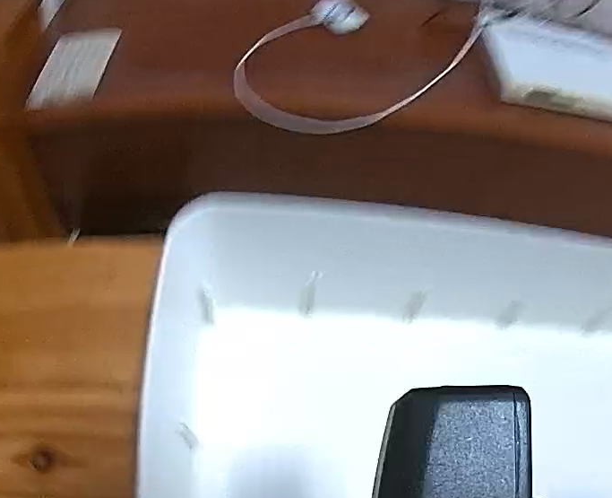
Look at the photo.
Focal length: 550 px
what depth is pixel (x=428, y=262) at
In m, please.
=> 0.26m.
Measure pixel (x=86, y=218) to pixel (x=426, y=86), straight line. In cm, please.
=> 69cm.
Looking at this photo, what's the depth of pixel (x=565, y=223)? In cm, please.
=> 110cm.
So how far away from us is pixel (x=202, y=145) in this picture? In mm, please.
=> 891mm.
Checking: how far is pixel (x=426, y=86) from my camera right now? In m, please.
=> 0.86m.
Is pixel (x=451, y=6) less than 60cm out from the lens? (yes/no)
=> No.
